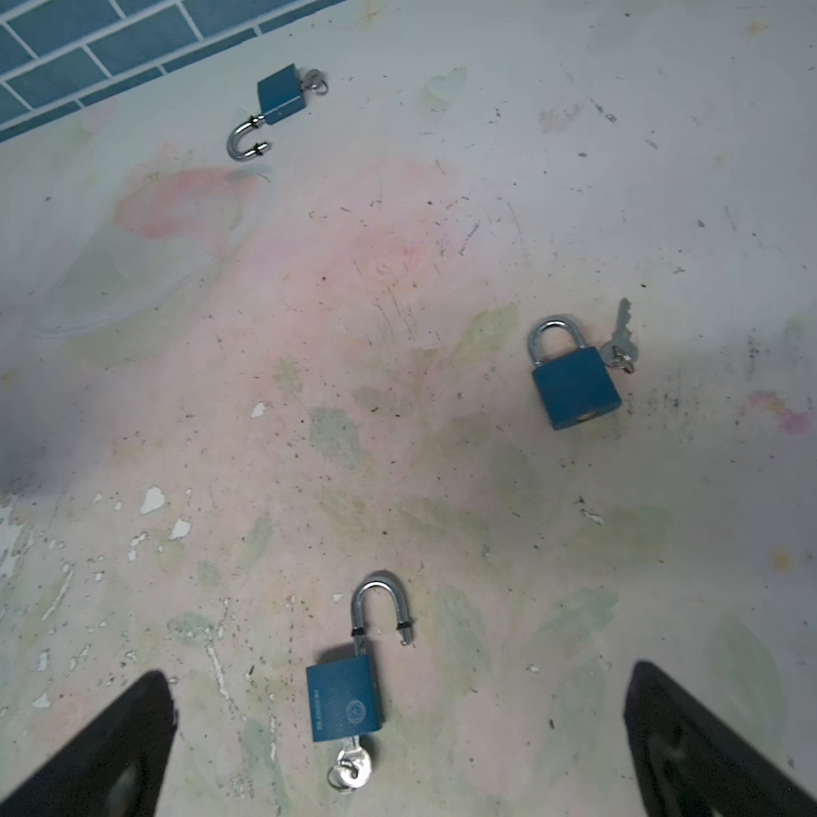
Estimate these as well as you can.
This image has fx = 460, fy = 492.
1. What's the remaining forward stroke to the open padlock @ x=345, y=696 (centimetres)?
The along-axis distance from the fingertips to the open padlock @ x=345, y=696 works out to 9.6 centimetres.
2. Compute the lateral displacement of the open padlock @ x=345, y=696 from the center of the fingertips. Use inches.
Lining my fingers up with the open padlock @ x=345, y=696 takes a sideways move of 0.9 inches to the left.
